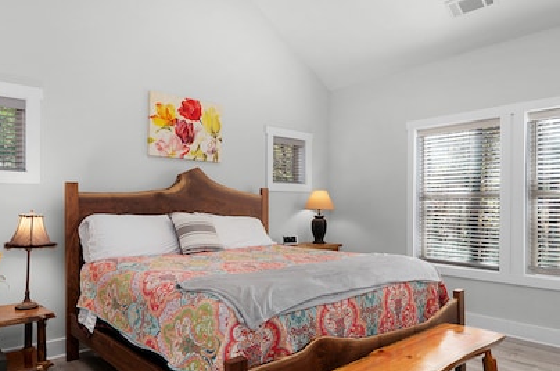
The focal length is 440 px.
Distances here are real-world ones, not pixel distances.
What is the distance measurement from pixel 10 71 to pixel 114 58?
804 mm

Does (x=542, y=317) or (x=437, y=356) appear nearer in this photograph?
(x=437, y=356)

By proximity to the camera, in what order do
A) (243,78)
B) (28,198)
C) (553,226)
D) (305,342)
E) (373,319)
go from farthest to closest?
(243,78) → (553,226) → (28,198) → (373,319) → (305,342)

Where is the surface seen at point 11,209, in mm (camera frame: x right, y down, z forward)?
(-1918, 176, 3107)

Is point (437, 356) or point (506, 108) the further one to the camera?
point (506, 108)

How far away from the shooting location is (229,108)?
4506 millimetres

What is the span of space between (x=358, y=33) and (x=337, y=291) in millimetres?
3245

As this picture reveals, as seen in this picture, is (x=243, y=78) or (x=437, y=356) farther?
(x=243, y=78)

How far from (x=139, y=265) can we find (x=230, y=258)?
25.2 inches

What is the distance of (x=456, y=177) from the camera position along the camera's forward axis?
4.40 metres

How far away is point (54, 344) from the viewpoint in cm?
326

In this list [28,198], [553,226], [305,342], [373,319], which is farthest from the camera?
[553,226]

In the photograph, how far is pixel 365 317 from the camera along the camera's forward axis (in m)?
2.22

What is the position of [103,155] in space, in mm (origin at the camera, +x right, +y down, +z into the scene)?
(-1451, -241, 3598)

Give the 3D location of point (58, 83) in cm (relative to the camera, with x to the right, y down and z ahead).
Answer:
(-169, -77, 336)

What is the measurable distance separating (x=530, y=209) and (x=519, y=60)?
1.30 m

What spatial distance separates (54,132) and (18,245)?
96 cm

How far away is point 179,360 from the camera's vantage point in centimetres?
187

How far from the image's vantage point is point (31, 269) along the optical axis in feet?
10.4

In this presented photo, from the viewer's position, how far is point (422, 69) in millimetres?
4592

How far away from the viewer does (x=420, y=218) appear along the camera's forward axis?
4.67 m

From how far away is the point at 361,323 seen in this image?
86.3 inches

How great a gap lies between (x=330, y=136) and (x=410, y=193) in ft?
4.40
